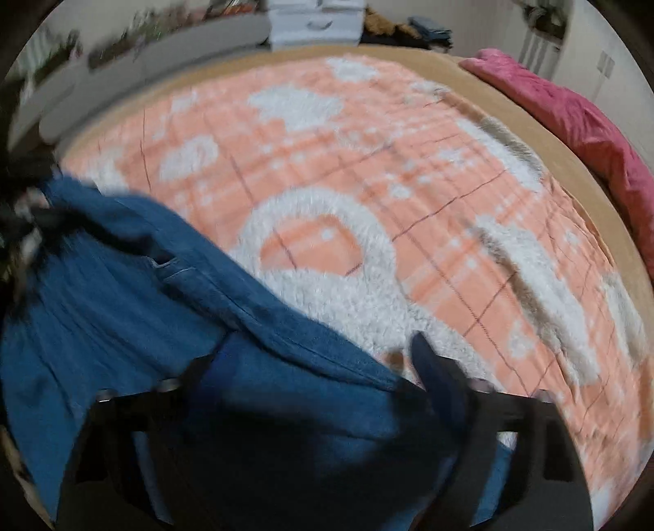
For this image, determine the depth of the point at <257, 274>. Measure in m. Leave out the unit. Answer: 0.151
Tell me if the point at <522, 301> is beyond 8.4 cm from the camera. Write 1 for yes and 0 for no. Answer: 1
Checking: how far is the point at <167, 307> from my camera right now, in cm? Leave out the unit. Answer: 12.5
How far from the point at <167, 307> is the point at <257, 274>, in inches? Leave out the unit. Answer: 2.4
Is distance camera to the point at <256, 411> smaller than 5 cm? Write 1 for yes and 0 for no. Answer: 0
